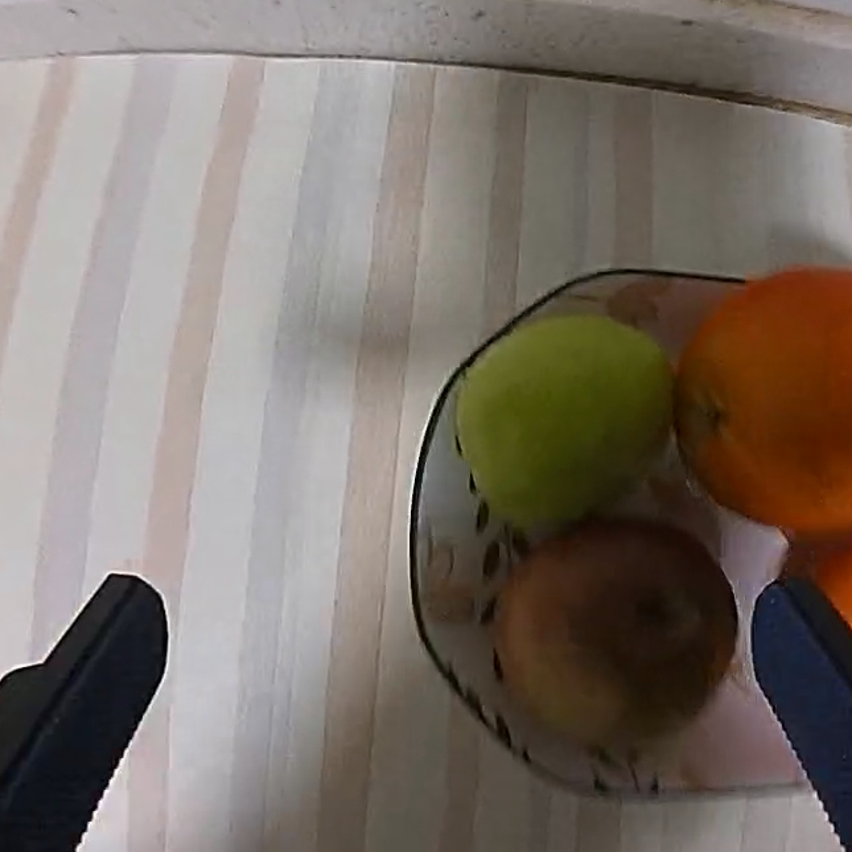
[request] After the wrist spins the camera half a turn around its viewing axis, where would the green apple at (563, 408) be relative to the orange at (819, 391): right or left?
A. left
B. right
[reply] B
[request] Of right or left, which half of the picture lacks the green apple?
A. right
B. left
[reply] B
